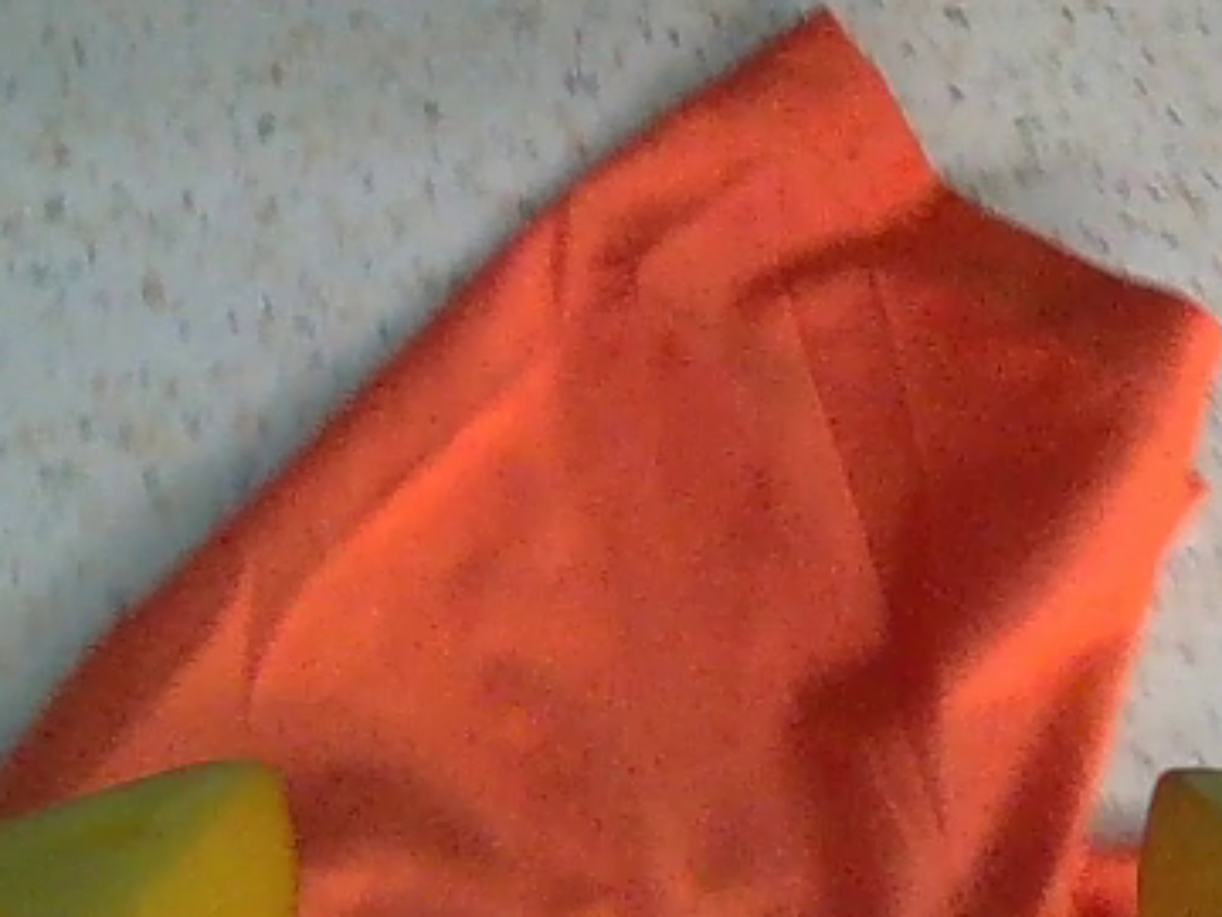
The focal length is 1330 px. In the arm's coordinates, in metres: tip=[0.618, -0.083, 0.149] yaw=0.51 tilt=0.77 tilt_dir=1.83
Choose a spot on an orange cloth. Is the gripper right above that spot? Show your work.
Orange cloth: pixel (677, 636)
Spot straight below the gripper: (534, 771)
Gap right in the image ≈ 0.023 m
Gap up in the image ≈ 0.022 m
Image right, in the arm's axes = (cos(yaw), sin(yaw)) = (cos(0.51), sin(0.51)) = (0.873, 0.488)
Image up, in the arm's axes = (-sin(yaw), cos(yaw)) = (-0.488, 0.873)
Move = gap right × image right + gap up × image up = 0.023 × (0.873, 0.488) + 0.022 × (-0.488, 0.873) = (0.009, 0.030) m
New position = tip + move = (0.618, -0.083) + (0.009, 0.030) = (0.627, -0.053) m
Length of the move = √(0.009² + 0.030²) = 0.031 m
Lined up (within 0.02 m)? 0.031 ≥ 0.02, so no
